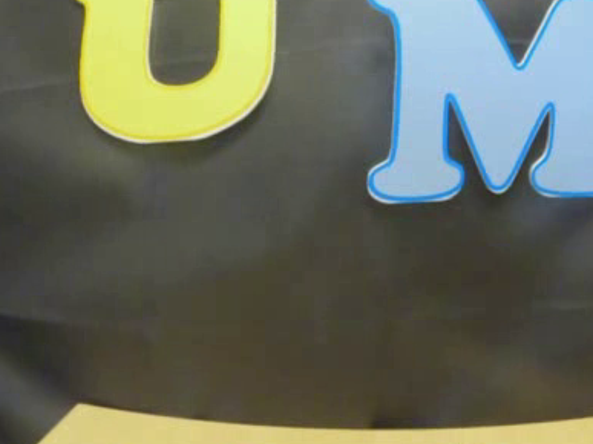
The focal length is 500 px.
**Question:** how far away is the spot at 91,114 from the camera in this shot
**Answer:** It's roughly 61 cm from the lens.

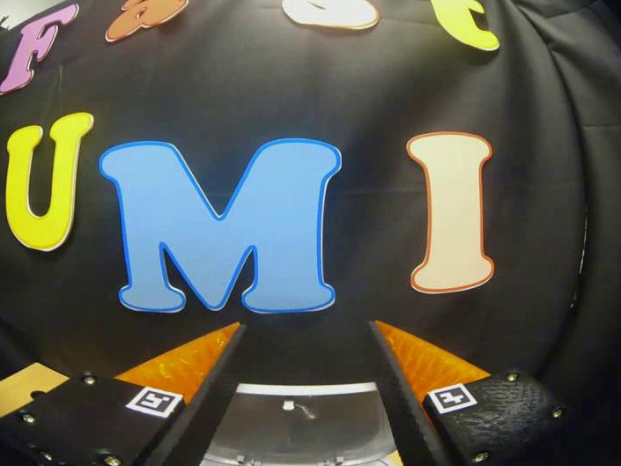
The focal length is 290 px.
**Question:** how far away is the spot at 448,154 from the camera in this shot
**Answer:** It's roughly 39 cm from the lens.

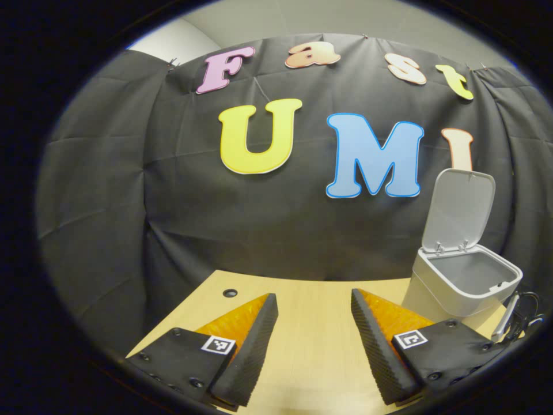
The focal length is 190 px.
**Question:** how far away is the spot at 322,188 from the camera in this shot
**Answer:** It's roughly 62 cm from the lens.

